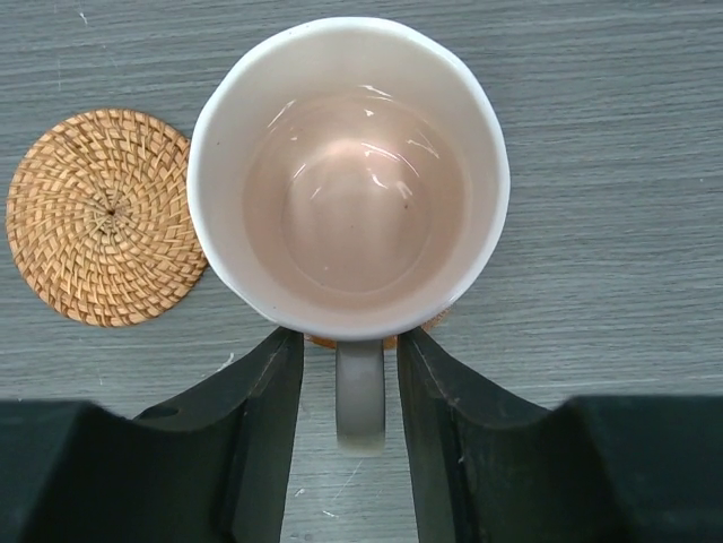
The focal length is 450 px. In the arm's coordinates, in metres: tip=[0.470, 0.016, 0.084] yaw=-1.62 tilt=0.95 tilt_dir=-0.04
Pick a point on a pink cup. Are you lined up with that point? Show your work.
Pink cup: at (350, 181)
Going straight down, the gripper lands at: (348, 329)
Error right in the image ≈ 0.001 m
Error up in the image ≈ 0.052 m
Image right, in the arm's axes = (cos(yaw), sin(yaw)) = (cos(-1.62), sin(-1.62)) = (-0.049, -0.999)
Image up, in the arm's axes = (-sin(yaw), cos(yaw)) = (0.999, -0.049)
Move = error right * image right + error up * image up = 0.001 * (-0.049, -0.999) + 0.052 * (0.999, -0.049) = (0.052, -0.004) m
Target = tip + move = (0.470, 0.016) + (0.052, -0.004) = (0.522, 0.012) m
Length of the move = sqrt(0.052^2 + (-0.004)^2) = 0.052 m
Lined up (within 0.02 m)? 0.052 >= 0.02, so no
